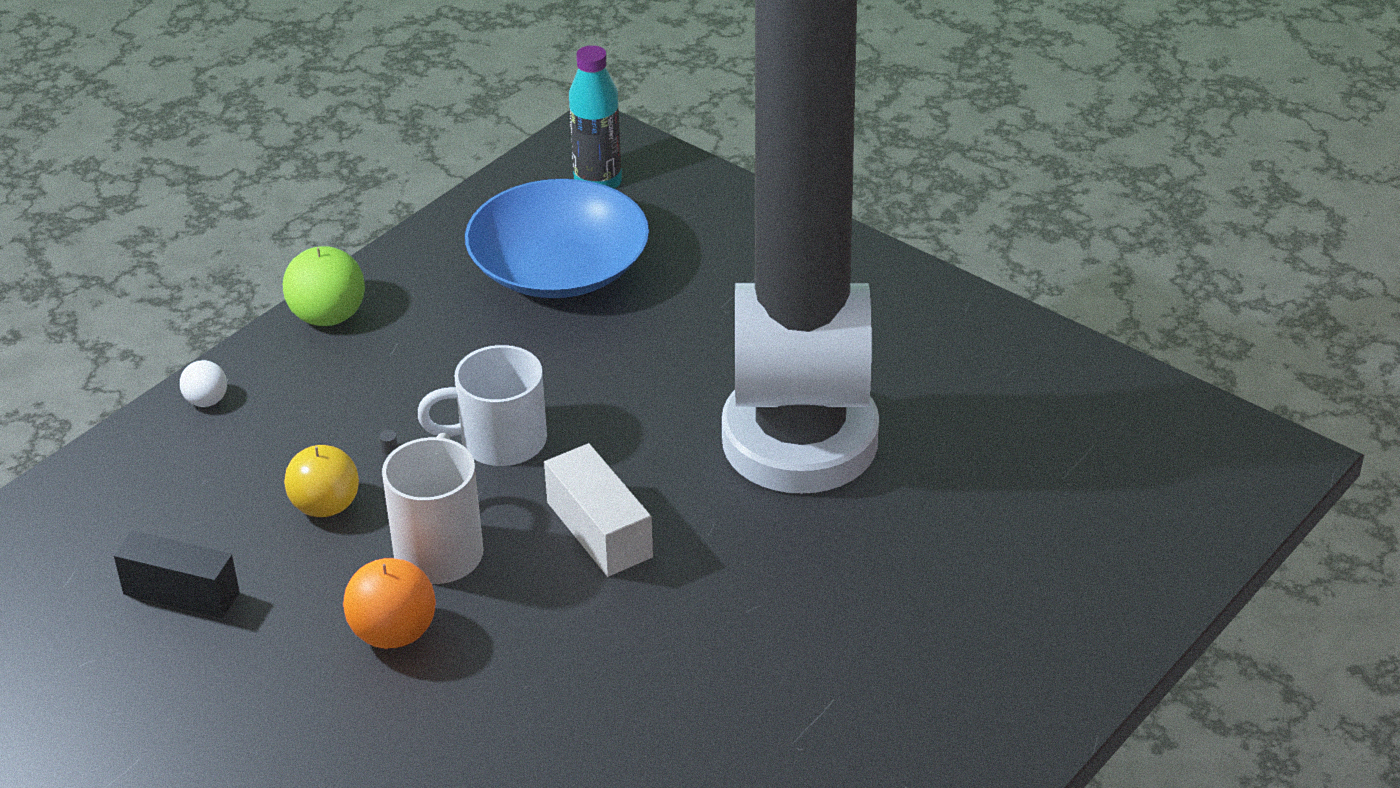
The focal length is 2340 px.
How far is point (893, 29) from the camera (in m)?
3.93
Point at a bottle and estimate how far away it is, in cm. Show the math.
Pixel: (595, 120)
Edges: (591, 45), (597, 182)
Size in pixels = √((597 - 591)² + (182 - 45)²) = 137 px
Real size ≈ 14.7 cm
Distance = focal length × real size / size in pixels = 2340 × 14.7 / 137 = 251.1 cm
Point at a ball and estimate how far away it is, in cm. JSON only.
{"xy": [203, 383], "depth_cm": 214.4}
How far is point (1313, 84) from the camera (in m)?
3.79
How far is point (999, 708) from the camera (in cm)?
188.0
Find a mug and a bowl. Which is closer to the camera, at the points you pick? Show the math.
Mug: pixel (439, 520), depth ≈ 194.7 cm
Bowl: pixel (556, 237), depth ≈ 235.5 cm
Comparison: 194.7 < 235.5
Answer: mug
